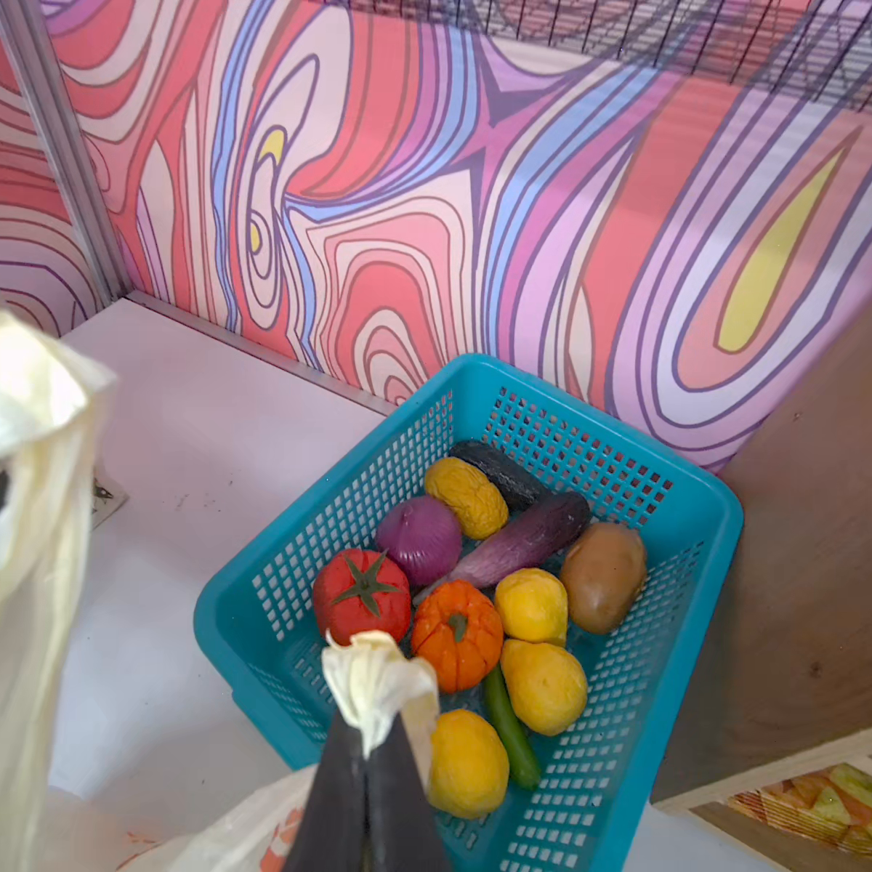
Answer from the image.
In this image, is the potato located at (603, 578) less than 70 cm from the tips of the fingers? (yes/no)
Yes.
Sideways move to line up with the eggplant located at (521, 540), please. In cm, please. No need to be exact. Answer in a sentence.
My estimate is 14 cm right.
how far forward along the approach axis is the tomato located at (361, 596) relative to the finger tips
In cm, please. No need to be exact. Tell me briefly.
21 cm along the approach axis.
How far is the teal basket located at (672, 604) from my fingertips in cm? No need to be exact. Tell me briefly.
Something like 34 cm.
Should the TCP slide left or right to align with the pumpkin located at (455, 634)? Tell me briefly.
Easy: right.
After going 10 cm forward, am I still short of the eggplant located at (521, 540)? (yes/no)
Yes.
Measured only along the gripper's pointing direction, how far away from the fingertips is the pumpkin located at (455, 634) in cm? No need to be exact. Tell me briefly.
Around 19 cm to go.
